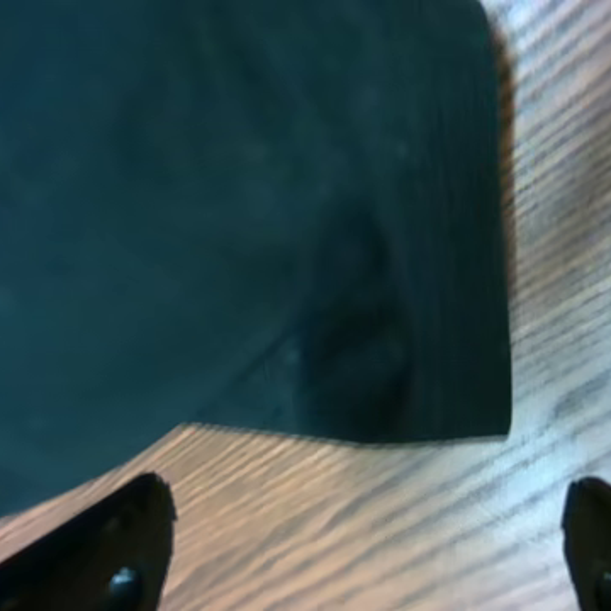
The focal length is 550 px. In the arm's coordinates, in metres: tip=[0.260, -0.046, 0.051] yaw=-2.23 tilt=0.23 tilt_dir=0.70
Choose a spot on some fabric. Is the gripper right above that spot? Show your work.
Fabric: at (165, 187)
Where the gripper would land: (416, 357)
Error right in the image ≈ -0.069 m
Error up in the image ≈ 0.042 m
Image right, in the arm's axes = (cos(yaw), sin(yaw)) = (cos(-2.23), sin(-2.23)) = (-0.612, -0.790)
Image up, in the arm's axes = (-sin(yaw), cos(yaw)) = (0.790, -0.612)
Move = error right * image right + error up * image up = -0.069 * (-0.612, -0.790) + 0.042 * (0.790, -0.612) = (0.075, 0.029) m
New position = tip + move = (0.260, -0.046) + (0.075, 0.029) = (0.335, -0.017) m
Distance to move = sqrt(0.075^2 + 0.029^2) = 0.080 m
Lined up (within 0.02 m)? 0.080 >= 0.02, so no
